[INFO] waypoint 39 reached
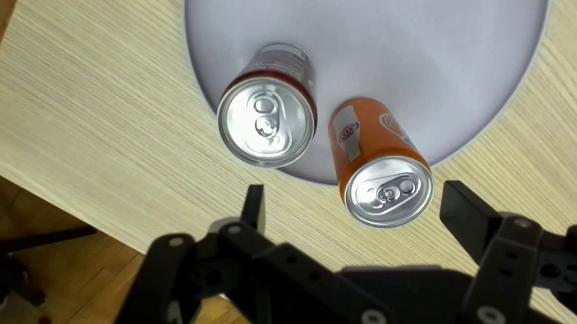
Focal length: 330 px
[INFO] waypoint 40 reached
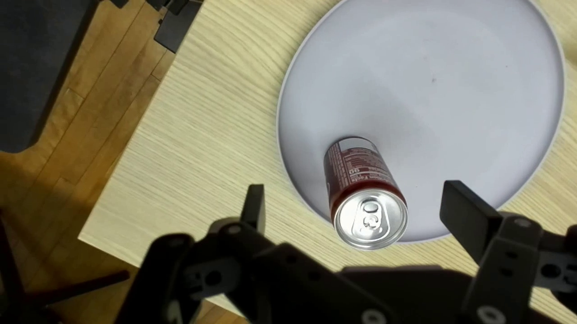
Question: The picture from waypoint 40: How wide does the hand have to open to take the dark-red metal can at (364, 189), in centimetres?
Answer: Around 5.3 cm, I'd say.

